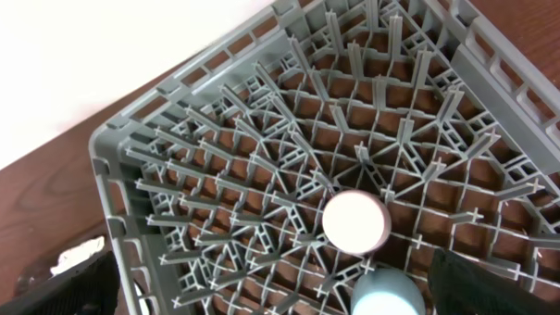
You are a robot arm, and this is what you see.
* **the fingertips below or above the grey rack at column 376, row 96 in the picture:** below
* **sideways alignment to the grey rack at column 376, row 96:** 4.7 inches right
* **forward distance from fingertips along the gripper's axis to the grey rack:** 11.5 inches
